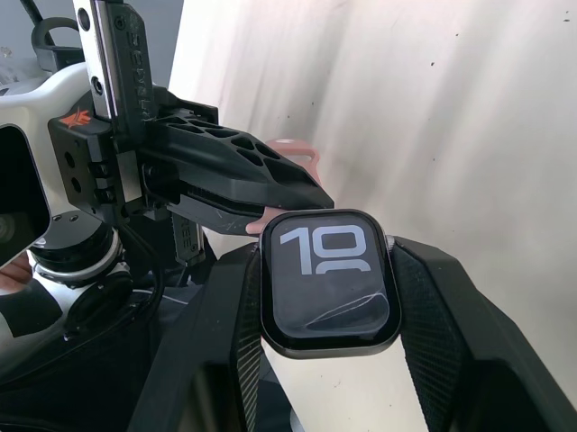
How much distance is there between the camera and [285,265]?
3.61 inches

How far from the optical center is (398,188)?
0.159 metres

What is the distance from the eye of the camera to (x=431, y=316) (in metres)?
0.070

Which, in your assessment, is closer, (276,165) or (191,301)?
(191,301)

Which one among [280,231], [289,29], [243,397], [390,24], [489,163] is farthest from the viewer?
[289,29]

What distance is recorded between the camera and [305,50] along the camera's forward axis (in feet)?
0.807

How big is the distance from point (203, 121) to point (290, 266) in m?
0.080

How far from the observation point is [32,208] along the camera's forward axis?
124 mm

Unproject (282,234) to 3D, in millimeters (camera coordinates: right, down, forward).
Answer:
(-1, 5, 96)

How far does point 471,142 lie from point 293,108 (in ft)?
0.475

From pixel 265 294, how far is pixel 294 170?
0.139 feet

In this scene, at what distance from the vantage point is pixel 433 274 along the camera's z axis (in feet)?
0.242

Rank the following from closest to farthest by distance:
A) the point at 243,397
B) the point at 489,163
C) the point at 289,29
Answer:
the point at 243,397 → the point at 489,163 → the point at 289,29

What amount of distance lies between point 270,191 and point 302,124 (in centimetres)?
14.5

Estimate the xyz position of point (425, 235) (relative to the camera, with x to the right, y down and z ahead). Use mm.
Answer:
(56, 8, 143)

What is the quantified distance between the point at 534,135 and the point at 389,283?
0.074m

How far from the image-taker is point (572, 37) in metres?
0.107

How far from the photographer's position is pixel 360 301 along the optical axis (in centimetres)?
8.5

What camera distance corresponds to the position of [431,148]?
0.146m

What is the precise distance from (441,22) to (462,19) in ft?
0.033

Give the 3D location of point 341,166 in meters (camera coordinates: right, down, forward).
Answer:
(0.030, -0.027, 0.197)

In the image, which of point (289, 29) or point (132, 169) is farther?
point (289, 29)

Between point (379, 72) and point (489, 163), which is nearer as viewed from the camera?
point (489, 163)
